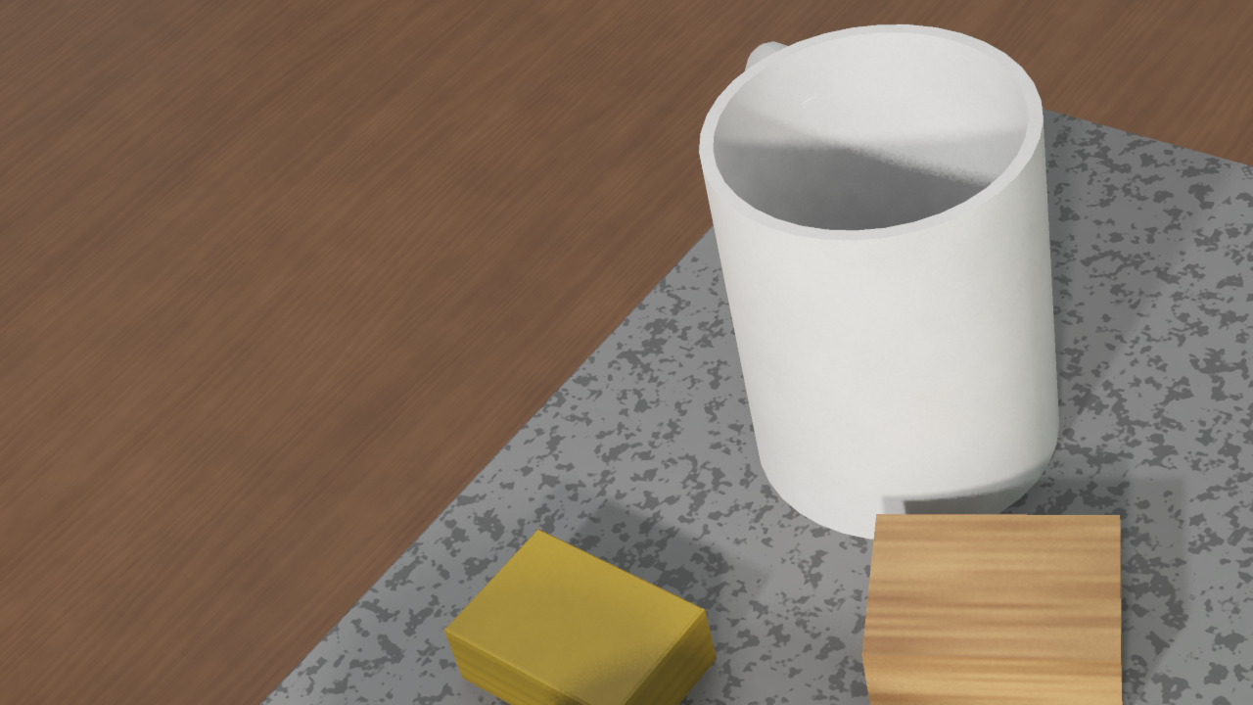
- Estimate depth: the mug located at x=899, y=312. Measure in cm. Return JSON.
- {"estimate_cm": 43.1}
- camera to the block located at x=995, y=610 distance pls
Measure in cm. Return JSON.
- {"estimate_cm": 43.5}
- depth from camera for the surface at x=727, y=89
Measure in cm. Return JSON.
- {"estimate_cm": 46.2}
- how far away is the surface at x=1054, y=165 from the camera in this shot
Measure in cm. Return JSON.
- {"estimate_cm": 56.6}
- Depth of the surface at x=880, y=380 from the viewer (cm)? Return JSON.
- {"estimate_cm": 44.5}
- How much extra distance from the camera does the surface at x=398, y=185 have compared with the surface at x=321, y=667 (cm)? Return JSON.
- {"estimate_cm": 146.7}
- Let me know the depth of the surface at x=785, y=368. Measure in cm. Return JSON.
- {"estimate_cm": 45.6}
